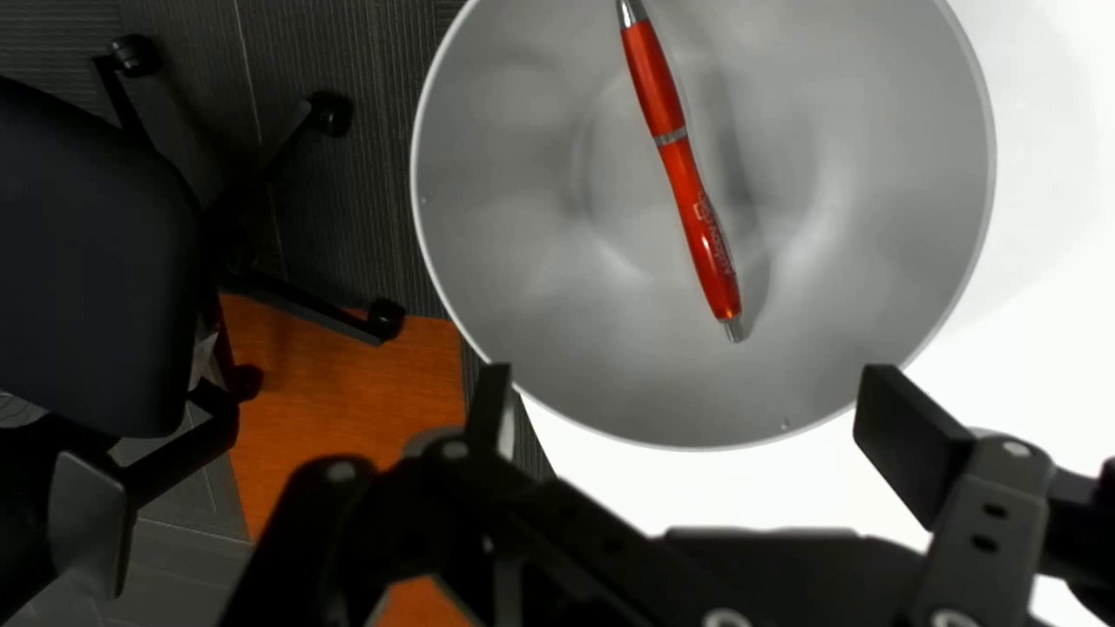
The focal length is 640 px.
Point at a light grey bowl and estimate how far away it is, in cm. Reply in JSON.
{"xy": [514, 235], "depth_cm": 25.1}
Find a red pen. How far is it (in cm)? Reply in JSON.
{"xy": [705, 228], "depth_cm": 24.2}
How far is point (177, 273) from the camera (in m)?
0.708
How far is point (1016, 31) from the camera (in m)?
0.214
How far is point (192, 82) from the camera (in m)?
1.082
